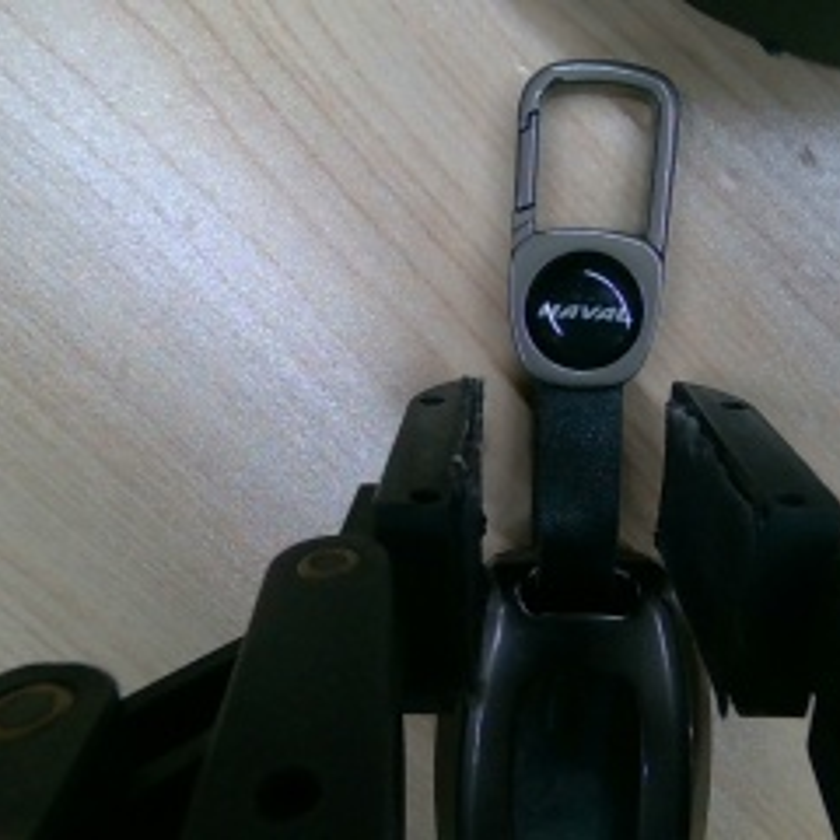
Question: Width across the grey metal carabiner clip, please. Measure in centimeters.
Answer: 2.1 cm

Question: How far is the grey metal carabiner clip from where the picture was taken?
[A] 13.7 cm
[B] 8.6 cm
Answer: B

